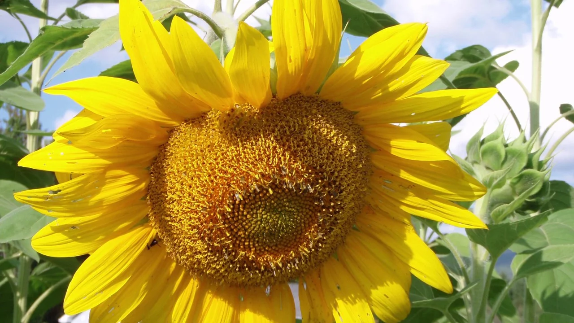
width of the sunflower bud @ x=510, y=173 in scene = 96 mm
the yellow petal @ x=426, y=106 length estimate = 117 mm
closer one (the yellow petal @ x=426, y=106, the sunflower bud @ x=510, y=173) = the yellow petal
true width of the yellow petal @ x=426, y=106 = 22 mm
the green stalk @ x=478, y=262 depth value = 809 mm
